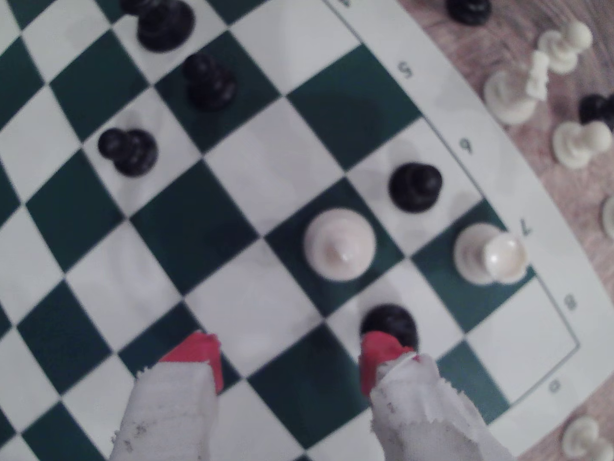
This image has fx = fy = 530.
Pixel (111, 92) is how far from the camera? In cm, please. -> 19.0 cm.
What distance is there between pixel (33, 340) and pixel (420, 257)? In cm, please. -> 15.9 cm.
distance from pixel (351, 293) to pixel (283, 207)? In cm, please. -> 3.8 cm.
